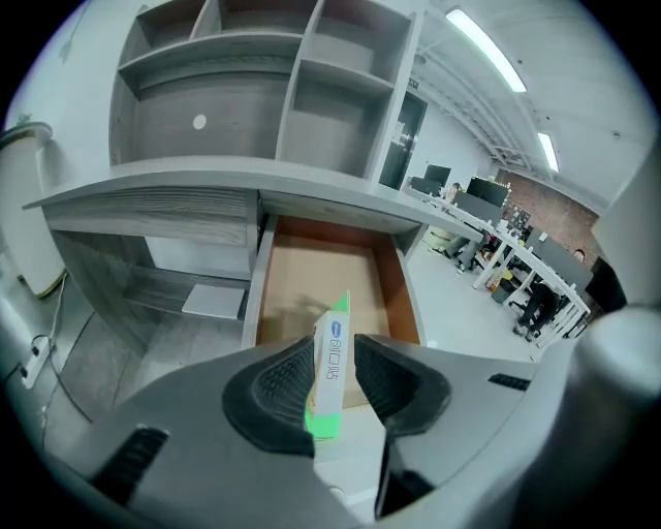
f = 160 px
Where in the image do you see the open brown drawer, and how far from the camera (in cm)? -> (311, 270), 22.9cm
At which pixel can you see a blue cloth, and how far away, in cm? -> I can't find the blue cloth in this picture.
